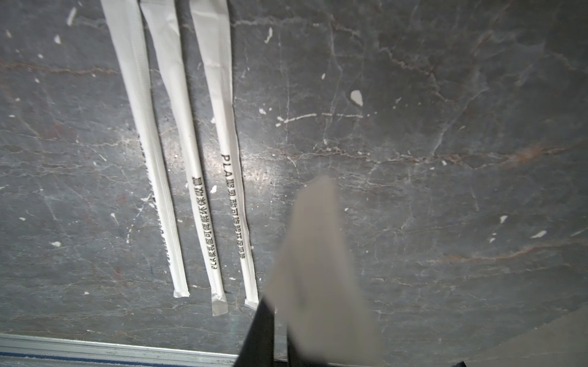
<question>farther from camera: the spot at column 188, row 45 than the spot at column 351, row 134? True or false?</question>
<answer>False.</answer>
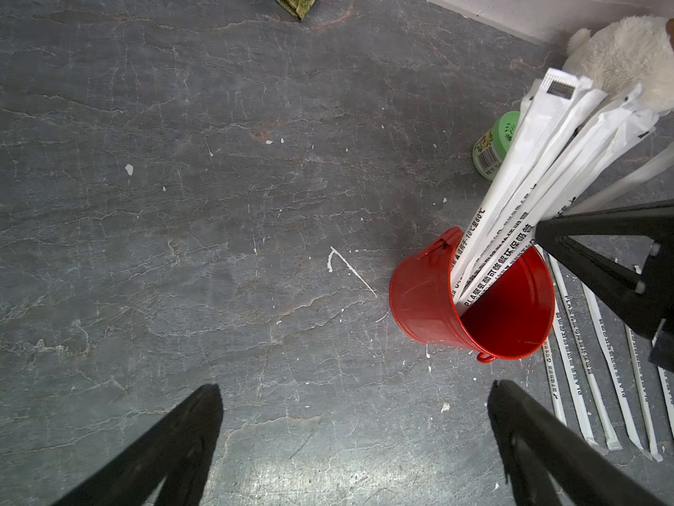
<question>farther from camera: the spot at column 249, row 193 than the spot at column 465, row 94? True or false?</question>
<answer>False.</answer>
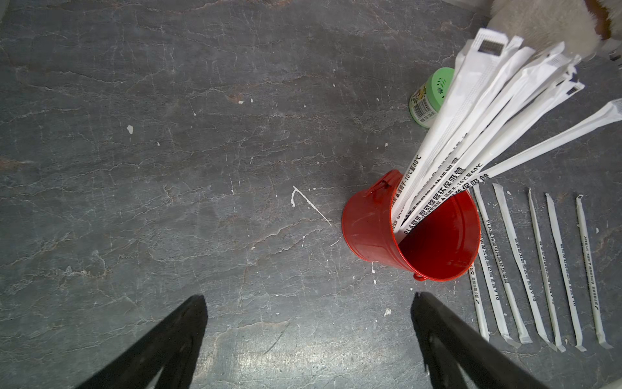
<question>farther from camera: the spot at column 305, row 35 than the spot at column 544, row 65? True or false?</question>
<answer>True.</answer>
